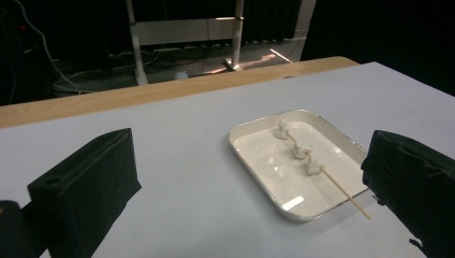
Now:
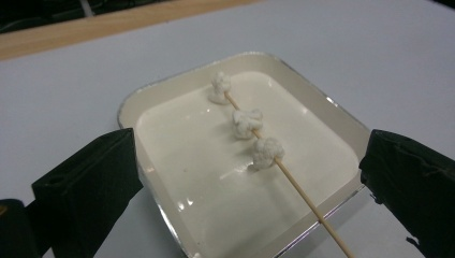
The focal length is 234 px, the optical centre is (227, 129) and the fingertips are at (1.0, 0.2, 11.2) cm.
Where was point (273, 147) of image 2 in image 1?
[320, 161]
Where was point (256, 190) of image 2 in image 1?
[310, 186]
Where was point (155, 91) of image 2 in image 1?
[245, 127]
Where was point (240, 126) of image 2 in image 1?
[299, 149]
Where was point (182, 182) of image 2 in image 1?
[267, 178]
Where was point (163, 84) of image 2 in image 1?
[250, 123]
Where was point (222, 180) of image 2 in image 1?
[289, 179]
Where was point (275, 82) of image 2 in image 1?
[315, 128]
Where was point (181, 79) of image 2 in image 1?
[260, 121]
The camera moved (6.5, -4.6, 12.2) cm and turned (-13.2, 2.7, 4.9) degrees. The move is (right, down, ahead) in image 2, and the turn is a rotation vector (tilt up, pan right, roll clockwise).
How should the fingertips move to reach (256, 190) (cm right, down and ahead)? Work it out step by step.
Same point in image 1: (310, 186)
Lens distortion: small
With the camera's turn undone = (310, 186) rotated by (13.2, -2.7, -4.9) degrees = (298, 124)
Shift in y = 124 - 190 = -66 px
Pixels from centre = 124 - 129 = -5 px
Depth = (focal length * move down - pixels from centre * move ahead) / shift = (234 * (-4.6) - (-5) * 12.2) / (-66) = (-1076.4 - (-61)) / (-66) = -1015.4 / (-66) = 15.4 cm
Right of the camera = (x - centre x) * depth / focal length = (256 - 227) * 15.4 / 234 = 1.9 cm
Down from the camera = (y - centre y) * depth / focal length = (190 - 129) * 15.4 / 234 = 4.0 cm
From the fingertips = (right, down, depth) - fingertips = (1.9, 4.0, 15.4) - (1.0, 0.2, 11.2) = (0.9, 3.8, 4.2) cm
If I closed now, would that point be between the fingertips? no
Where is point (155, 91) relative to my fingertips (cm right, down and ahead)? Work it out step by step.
Same point in image 1: (245, 127)
Lens distortion: small
With the camera's turn undone = (245, 127) rotated by (13.2, -2.7, -4.9) degrees = (232, 71)
Shift in x = 232 - 155 = 77 px
Pixels from centre = 232 - 227 = 5 px
Depth = (focal length * move right - pixels from centre * move ahead) / shift = (234 * 6.5 - 5 * 12.2) / 77 = (1521 - 61) / 77 = 1460 / 77 = 19.0 cm
Right of the camera = (x - centre x) * depth / focal length = (155 - 227) * 19.0 / 234 = -5.8 cm
Down from the camera = (y - centre y) * depth / focal length = (91 - 129) * 19.0 / 234 = -3.1 cm
From the fingertips = (right, down, depth) - fingertips = (-5.8, -3.1, 19.0) - (1.0, 0.2, 11.2) = (-6.8, -3.3, 7.8) cm
If I closed now, would that point be between the fingertips? no
